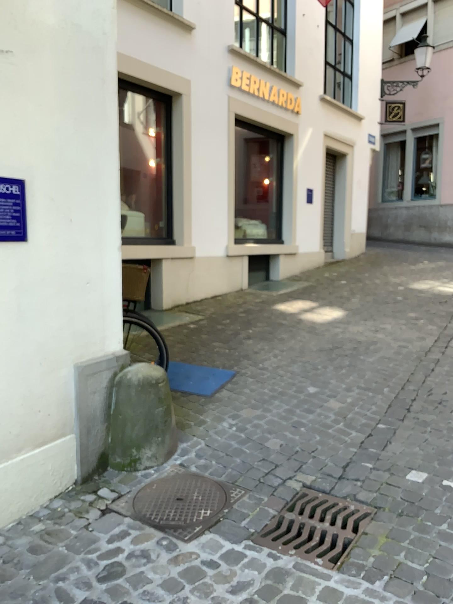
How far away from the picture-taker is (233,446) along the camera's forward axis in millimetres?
3066

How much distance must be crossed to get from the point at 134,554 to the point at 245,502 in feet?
2.01

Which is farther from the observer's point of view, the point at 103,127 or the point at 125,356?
the point at 125,356

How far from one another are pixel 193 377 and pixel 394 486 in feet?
6.18

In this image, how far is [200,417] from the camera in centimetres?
344

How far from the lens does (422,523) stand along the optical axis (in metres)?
2.26

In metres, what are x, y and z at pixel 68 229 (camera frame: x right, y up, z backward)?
(-0.80, 0.36, -2.56)

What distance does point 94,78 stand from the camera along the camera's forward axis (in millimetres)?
2600

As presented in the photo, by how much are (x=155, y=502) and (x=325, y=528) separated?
0.83m

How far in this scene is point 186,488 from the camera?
2641 millimetres

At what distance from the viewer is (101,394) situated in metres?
2.79

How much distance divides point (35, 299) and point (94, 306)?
40 centimetres

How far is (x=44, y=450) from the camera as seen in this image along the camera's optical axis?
98.8 inches

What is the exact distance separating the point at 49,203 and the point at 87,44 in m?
0.84

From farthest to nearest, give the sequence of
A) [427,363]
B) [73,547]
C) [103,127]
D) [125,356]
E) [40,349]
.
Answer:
[427,363] > [125,356] > [103,127] > [40,349] > [73,547]

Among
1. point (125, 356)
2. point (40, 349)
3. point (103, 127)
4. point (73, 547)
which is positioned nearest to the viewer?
point (73, 547)

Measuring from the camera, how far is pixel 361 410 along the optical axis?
3488 mm

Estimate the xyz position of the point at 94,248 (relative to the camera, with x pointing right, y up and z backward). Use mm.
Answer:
(-715, 282, -2725)

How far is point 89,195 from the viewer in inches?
105

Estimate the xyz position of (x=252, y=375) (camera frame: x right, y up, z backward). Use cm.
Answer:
(21, -62, -417)

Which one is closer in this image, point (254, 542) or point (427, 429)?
point (254, 542)

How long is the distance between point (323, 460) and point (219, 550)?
0.93 m
